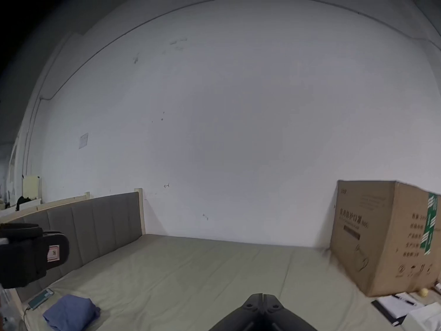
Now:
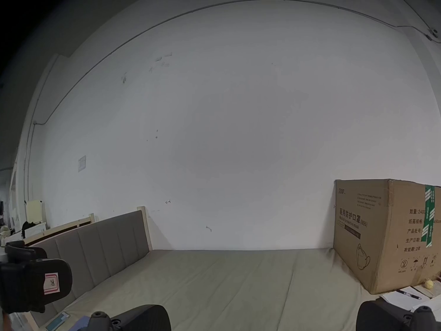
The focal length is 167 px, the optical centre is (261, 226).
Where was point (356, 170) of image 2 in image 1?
[360, 173]
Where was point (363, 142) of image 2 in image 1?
[369, 146]
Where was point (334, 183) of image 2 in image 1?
[337, 183]
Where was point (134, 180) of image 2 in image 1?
[135, 161]
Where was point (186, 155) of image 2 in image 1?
[190, 140]
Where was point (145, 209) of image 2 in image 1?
[142, 191]
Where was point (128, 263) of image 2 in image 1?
[119, 245]
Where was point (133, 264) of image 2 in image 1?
[124, 246]
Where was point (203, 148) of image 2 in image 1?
[208, 135]
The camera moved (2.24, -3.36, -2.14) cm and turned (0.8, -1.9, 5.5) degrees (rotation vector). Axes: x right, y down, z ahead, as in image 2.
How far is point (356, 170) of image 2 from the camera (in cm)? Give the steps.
Match in image 1: (360, 173)
Lens distortion: too large to triangulate
Depth ≈ 104.4 cm
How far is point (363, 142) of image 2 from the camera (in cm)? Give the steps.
Match in image 1: (369, 146)
Lens distortion: too large to triangulate
Depth ≈ 98.4 cm
